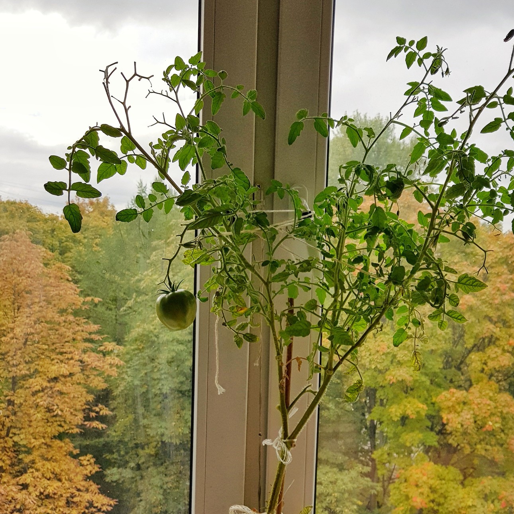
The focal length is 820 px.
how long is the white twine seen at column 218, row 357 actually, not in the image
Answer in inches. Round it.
4 inches

